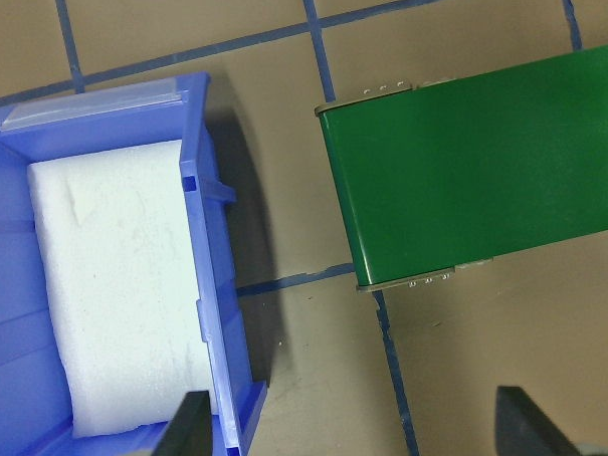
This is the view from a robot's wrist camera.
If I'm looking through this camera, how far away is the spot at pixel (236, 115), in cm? That's 45.6 cm.
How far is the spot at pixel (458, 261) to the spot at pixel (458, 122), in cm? It comes to 11.4 cm.
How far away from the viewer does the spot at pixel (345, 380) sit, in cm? It's about 45.1 cm away.
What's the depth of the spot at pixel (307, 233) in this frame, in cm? Depth: 45.3 cm.
